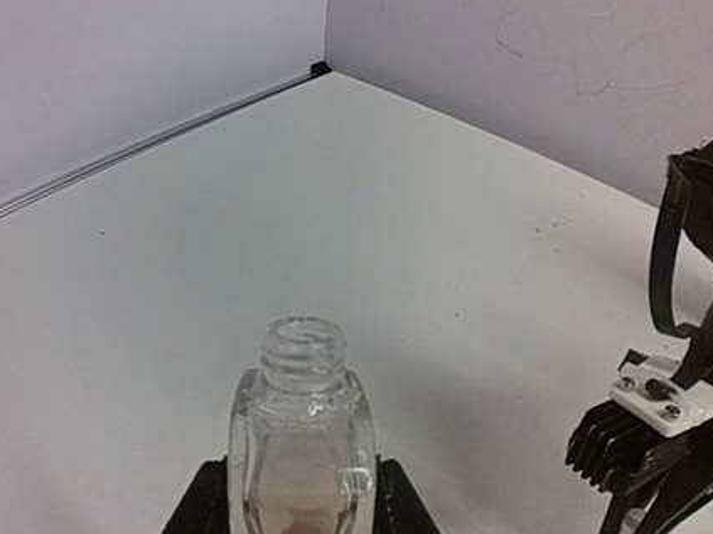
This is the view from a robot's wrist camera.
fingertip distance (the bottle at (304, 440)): 0.7 inches
